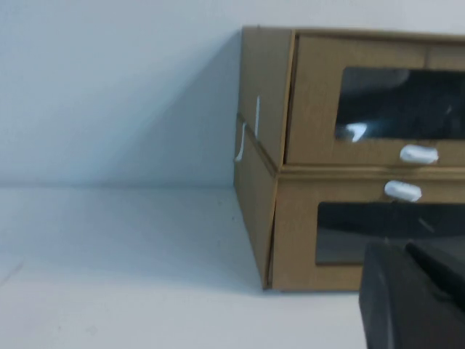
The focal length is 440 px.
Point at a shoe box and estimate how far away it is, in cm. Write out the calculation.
Pixel: (363, 102)
Endpoints: (351, 32), (351, 165)
Size in the image = 165 - 32 = 133 px
Actual size ≈ 12.4 cm
Depth = focal length · actual size / size in the image = 440 · 12.4 / 133 = 41.0 cm
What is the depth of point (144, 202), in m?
0.686
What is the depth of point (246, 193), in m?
0.596
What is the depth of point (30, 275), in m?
0.484
